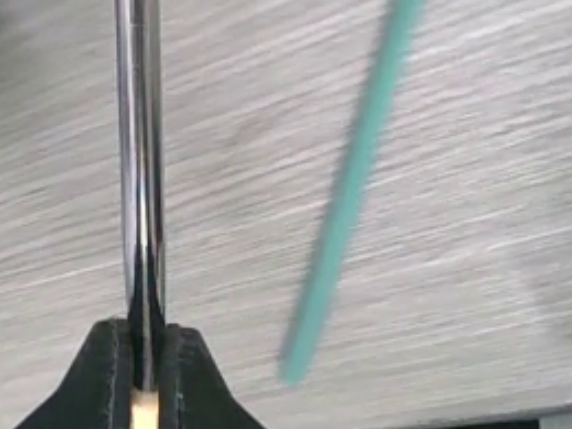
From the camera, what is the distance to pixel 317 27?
215 mm

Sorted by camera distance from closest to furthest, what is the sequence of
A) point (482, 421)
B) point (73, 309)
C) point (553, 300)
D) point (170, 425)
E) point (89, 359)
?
point (170, 425) < point (89, 359) < point (553, 300) < point (73, 309) < point (482, 421)

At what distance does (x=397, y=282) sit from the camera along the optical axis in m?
0.275

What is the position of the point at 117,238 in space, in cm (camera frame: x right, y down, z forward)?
(-5.4, 0.8, 27.3)

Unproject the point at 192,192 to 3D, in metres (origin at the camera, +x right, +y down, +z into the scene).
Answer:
(-0.028, -0.007, 0.256)

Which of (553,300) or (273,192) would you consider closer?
(273,192)

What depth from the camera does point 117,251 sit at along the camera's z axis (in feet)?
0.911

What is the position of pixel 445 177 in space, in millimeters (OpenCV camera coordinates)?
(43, -10, 244)

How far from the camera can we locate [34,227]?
27.4cm

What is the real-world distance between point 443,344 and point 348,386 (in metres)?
0.041

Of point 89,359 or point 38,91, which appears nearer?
point 89,359

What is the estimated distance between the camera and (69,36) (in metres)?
0.222

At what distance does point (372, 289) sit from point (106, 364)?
0.171 metres

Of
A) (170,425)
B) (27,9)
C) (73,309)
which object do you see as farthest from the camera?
(73,309)

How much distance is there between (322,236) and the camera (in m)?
0.264

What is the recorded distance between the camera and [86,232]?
0.273 m

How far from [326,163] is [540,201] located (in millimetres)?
59

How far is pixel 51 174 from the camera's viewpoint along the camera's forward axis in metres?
0.257

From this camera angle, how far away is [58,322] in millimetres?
308

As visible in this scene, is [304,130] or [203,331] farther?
[203,331]

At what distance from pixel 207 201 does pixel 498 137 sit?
84mm

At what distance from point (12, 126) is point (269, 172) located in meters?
0.076
